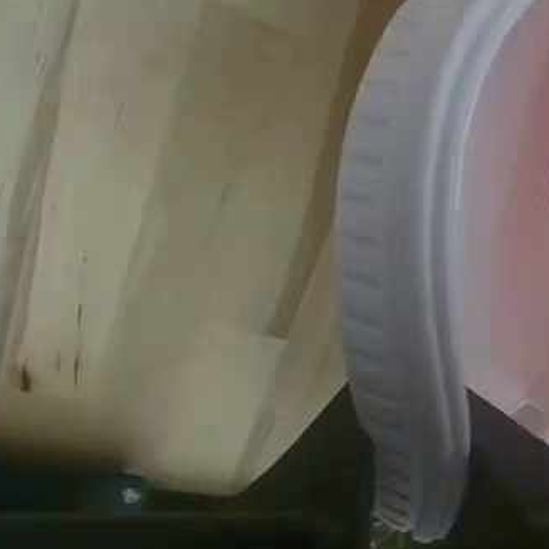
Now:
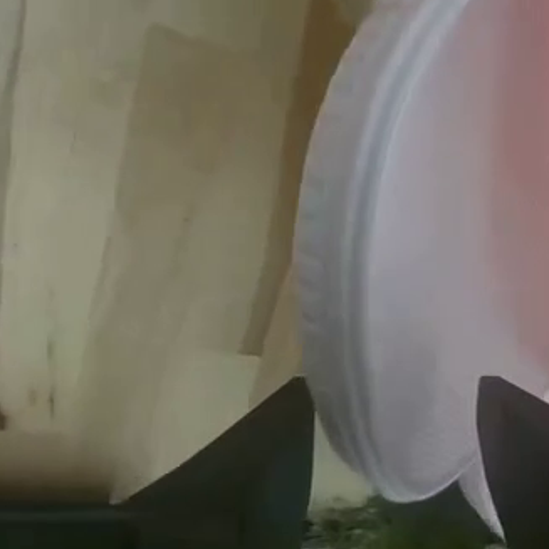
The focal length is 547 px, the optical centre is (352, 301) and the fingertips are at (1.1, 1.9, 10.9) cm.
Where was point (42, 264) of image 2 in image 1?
[78, 232]
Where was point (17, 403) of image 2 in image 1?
[43, 367]
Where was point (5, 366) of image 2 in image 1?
[34, 330]
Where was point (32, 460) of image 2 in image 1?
[54, 424]
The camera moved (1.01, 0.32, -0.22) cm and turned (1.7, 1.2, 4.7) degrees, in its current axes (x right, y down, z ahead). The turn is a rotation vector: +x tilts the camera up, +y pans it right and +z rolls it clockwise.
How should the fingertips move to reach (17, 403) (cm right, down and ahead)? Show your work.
Match in image 1: (43, 367)
Lens distortion: small, but there's too little parallax to triangulate reliably
Depth ≈ 27.7 cm
Right of the camera ≈ -17.1 cm
Down from the camera ≈ 5.3 cm
From the fingertips = (right, down, depth) − fingertips = (-17.1, 5.3, 27.7) − (1.1, 1.9, 10.9) = (-18.2, 3.4, 16.8) cm
Between the fingers? no
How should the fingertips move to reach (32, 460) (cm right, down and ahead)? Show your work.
Match in image 1: (54, 424)
Lens distortion: small
Without the rotation = (54, 424) rotated by (-1.7, -1.2, -4.7) degrees = (49, 468)
Shift in x = 49 − 32 = 17 px
Pixels from centre = 49 − 352 = -303 px
Depth = (focal length × move right − pixels from centre × move ahead) ÷ shift = (547 × 1.01 − (-303) × (-0.22)) ÷ 17 = (552.47 − 66.66) ÷ 17 = 485.81 ÷ 17 = 28.6 cm
Right of the camera ≈ -16.9 cm
Down from the camera ≈ 8.4 cm
From the fingertips = (right, down, depth) − fingertips = (-16.9, 8.4, 28.6) − (1.1, 1.9, 10.9) = (-18.0, 6.5, 17.7) cm
Between the fingers? no
